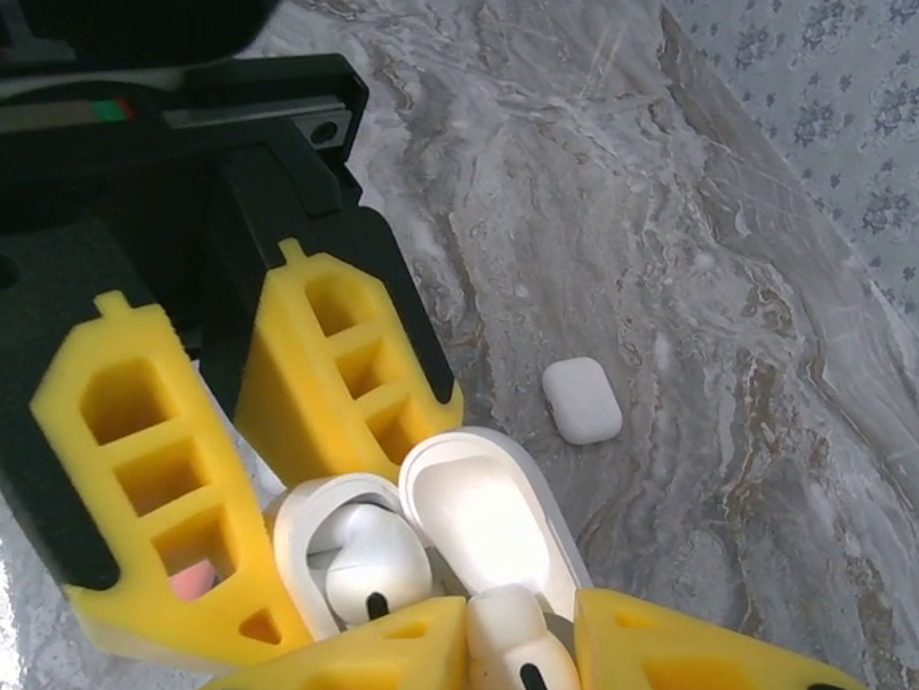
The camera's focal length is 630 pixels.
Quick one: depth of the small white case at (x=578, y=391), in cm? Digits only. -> 41.1
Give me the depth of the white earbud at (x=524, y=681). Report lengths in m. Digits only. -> 0.082
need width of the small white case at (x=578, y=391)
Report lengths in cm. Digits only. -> 4.3
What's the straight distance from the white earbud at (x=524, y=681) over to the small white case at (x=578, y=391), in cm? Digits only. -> 33.4
